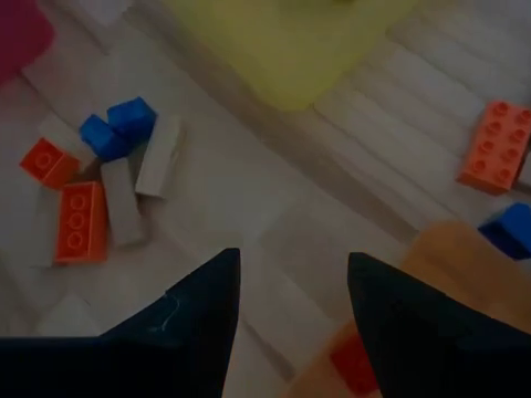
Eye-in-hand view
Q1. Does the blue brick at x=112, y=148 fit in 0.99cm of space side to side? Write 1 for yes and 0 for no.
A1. 0

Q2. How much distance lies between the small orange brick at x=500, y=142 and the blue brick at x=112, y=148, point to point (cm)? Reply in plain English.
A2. In the real scene, the small orange brick at x=500, y=142 and the blue brick at x=112, y=148 are separated by 30.3cm, point to point.

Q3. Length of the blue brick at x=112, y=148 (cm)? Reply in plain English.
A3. The true length of the blue brick at x=112, y=148, not its pixel size, is 3.9cm.

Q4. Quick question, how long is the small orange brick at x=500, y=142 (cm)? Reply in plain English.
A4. At full length, the small orange brick at x=500, y=142 measures close to 6.6cm.

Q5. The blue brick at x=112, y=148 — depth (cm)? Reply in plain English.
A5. The z-distance from the camera to the blue brick at x=112, y=148 is 30.4cm.

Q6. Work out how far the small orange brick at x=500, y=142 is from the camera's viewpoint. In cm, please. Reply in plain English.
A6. In camera coordinates, the small orange brick at x=500, y=142 has a depth of 25.9cm.

